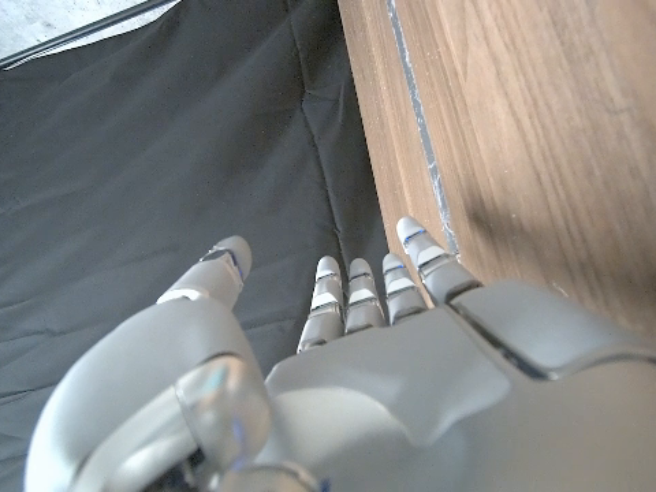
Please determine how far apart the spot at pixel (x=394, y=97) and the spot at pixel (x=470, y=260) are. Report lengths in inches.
That's roughly 7.9 inches.
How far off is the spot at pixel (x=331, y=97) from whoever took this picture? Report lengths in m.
Around 0.612 metres.
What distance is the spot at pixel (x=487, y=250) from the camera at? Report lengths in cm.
I'd estimate 19.5 centimetres.
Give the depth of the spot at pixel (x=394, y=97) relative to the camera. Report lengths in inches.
13.4 inches from the camera.
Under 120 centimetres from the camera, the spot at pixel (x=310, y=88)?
Yes.
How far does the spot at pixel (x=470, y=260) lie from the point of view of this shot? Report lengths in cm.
About 22.0 centimetres.
